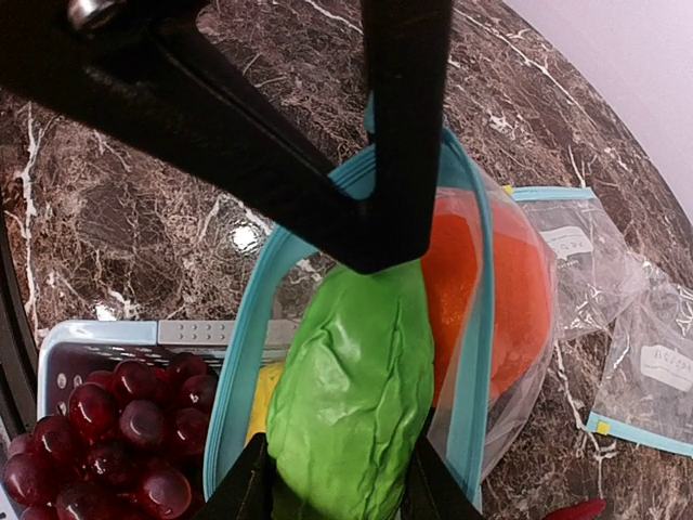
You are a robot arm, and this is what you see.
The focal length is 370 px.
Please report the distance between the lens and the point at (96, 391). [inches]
It's roughly 4.4 in from the lens.
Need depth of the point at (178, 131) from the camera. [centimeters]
4.4 cm.
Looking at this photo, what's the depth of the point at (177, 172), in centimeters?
26.9 cm, roughly.
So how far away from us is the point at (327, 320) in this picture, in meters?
That's 0.078 m.
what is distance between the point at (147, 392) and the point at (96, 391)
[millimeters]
Just about 21 mm.
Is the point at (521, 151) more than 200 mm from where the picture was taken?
yes
